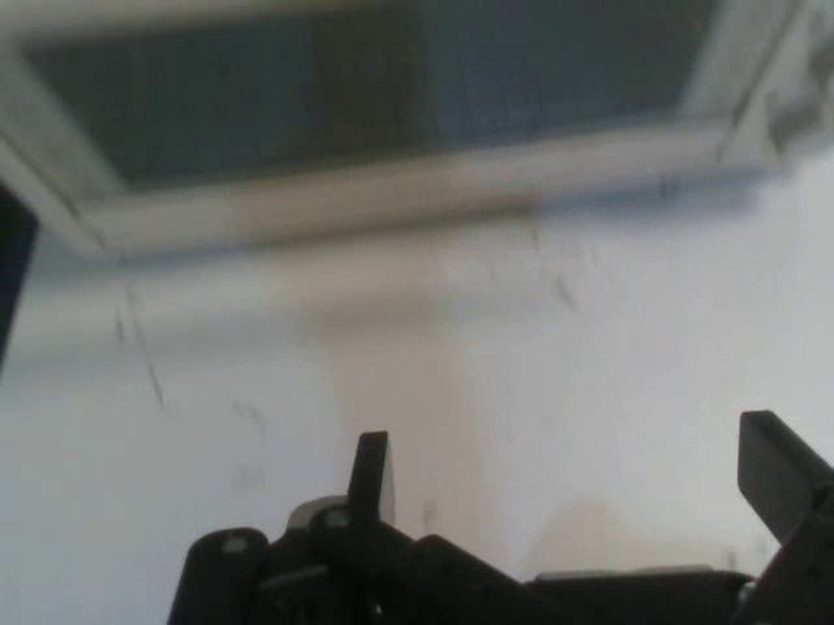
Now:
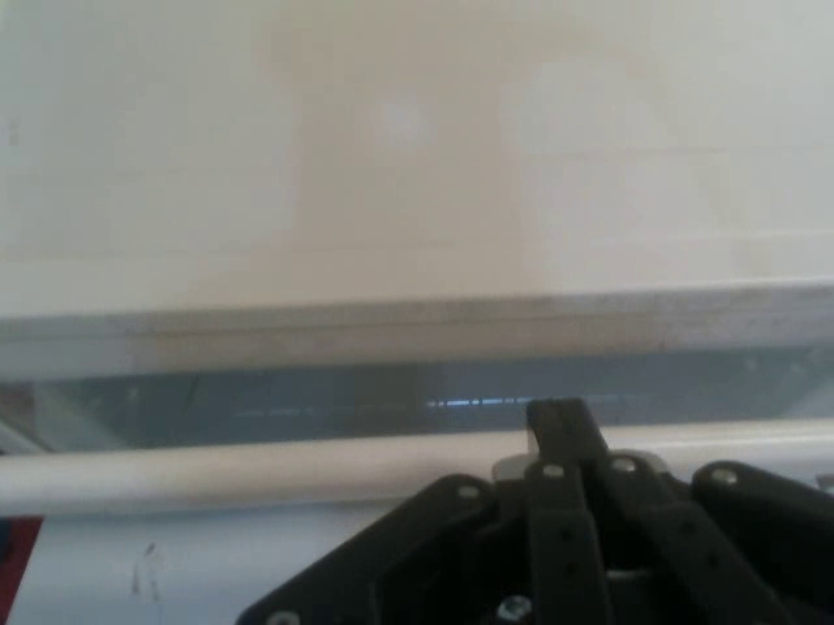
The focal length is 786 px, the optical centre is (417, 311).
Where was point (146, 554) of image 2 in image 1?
[128, 299]
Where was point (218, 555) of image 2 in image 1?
[193, 292]
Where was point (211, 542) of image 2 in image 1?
[186, 281]
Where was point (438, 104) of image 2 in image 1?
out of view
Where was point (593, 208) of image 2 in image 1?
out of view
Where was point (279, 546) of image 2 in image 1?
[252, 280]
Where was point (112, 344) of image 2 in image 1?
out of view
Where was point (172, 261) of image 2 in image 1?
out of view
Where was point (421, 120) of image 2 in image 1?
out of view
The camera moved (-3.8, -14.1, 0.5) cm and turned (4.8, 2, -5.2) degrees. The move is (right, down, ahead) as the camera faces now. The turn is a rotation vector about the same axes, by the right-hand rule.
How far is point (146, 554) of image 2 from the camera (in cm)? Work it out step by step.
In image 1: (128, 299)
Lens distortion: small
Corrected for the turn = (128, 299) rotated by (-4.8, -2, 5.2) degrees = (96, 337)
Disparity in y = 337 − 554 = -217 px
Pixels from centre = 337 − 311 = 26 px
Depth = (focal length × move down − pixels from centre × move ahead) ÷ disparity = (786 × (-14.1) − 26 × 0.5) ÷ (-217) = (-11082.6 − 13) ÷ (-217) = -11095.6 ÷ (-217) = 51.1 cm
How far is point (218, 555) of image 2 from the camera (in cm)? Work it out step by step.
In image 1: (193, 292)
Lens distortion: small
Corrected for the turn = (193, 292) rotated by (-4.8, -2, 5.2) degrees = (163, 336)
Disparity in y = 336 − 555 = -219 px
Pixels from centre = 336 − 311 = 25 px
Depth = (focal length × move down − pixels from centre × move ahead) ÷ disparity = (786 × (-14.1) − 25 × 0.5) ÷ (-219) = (-11082.6 − 12.5) ÷ (-219) = -11095.1 ÷ (-219) = 50.7 cm
